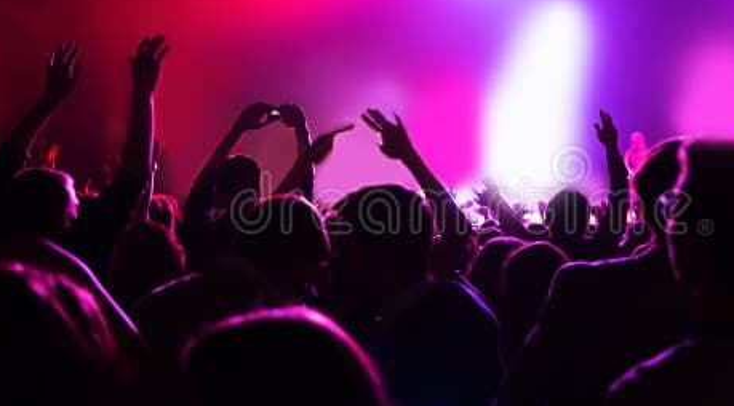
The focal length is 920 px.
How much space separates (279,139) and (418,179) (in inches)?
332

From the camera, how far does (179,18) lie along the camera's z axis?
11078mm

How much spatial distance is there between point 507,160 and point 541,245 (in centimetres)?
1001

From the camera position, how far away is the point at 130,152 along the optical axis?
116 inches

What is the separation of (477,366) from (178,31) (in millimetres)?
9283

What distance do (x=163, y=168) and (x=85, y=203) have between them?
22.9ft

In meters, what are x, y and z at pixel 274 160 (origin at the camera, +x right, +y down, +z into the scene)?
(-1.16, -0.54, 11.82)

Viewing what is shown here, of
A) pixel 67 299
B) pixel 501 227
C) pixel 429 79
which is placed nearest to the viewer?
pixel 67 299

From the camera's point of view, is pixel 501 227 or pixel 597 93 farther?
pixel 597 93

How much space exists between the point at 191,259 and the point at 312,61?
854cm

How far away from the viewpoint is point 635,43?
43.4 feet

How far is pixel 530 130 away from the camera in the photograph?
1374 centimetres

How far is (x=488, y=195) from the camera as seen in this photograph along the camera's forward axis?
4.88 m

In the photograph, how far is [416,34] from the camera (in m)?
13.0

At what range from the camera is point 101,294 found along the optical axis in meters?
2.26

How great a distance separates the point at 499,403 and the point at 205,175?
196cm

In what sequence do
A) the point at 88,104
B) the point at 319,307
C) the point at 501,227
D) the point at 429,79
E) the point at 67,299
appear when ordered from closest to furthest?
the point at 67,299 < the point at 319,307 < the point at 501,227 < the point at 88,104 < the point at 429,79

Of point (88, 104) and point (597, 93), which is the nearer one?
point (88, 104)

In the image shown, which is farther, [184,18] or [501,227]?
[184,18]

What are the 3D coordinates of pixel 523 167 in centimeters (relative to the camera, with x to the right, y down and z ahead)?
(223, -51, 1289)

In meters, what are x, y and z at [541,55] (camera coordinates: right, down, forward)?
(2.67, -2.27, 13.83)

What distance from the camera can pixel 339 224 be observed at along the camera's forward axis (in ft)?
8.62

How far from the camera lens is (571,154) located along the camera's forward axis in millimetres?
12744
